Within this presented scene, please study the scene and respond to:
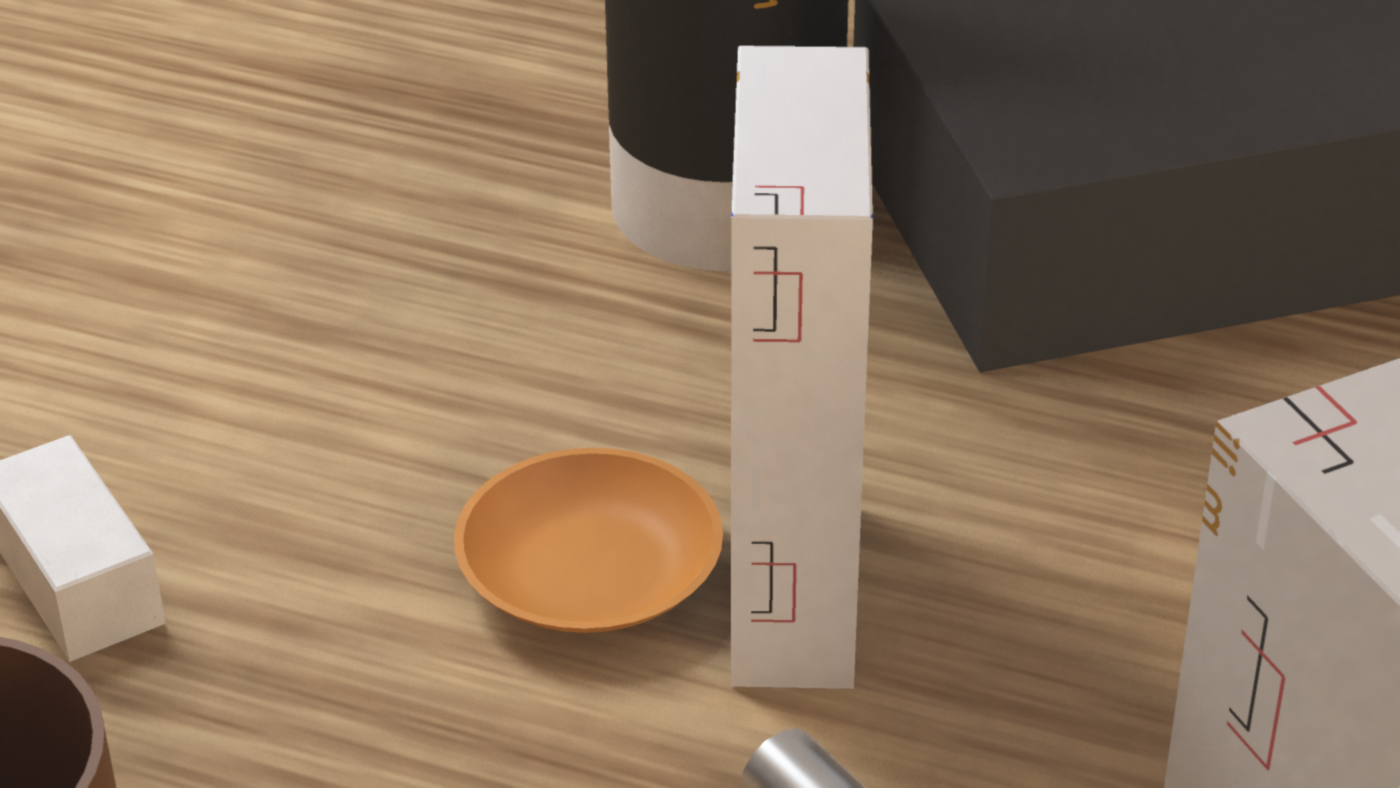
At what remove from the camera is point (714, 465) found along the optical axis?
0.959m

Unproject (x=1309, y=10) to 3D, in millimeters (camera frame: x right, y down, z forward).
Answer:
(224, -141, 1039)

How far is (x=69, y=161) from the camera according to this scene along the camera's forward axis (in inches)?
43.38

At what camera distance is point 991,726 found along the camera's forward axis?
2.834 feet

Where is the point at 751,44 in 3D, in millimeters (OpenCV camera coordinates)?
(18, -122, 983)

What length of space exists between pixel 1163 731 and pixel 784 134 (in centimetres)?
22.2

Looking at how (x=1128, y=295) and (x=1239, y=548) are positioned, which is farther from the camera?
(x=1128, y=295)

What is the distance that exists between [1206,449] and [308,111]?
15.37 inches

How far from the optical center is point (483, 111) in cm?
112.7

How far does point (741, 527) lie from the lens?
0.834 meters

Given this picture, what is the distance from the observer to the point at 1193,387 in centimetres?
99.0

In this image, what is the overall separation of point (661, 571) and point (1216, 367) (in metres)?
0.223

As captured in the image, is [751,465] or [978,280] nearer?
[751,465]

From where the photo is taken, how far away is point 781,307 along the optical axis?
0.782 metres

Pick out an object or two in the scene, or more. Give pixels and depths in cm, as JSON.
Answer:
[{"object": "bowl", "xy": [588, 539], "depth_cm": 92.5}, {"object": "box", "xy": [798, 362], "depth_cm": 79.4}]

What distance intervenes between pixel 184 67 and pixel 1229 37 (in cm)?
42.2

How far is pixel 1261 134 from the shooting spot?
3.205 feet
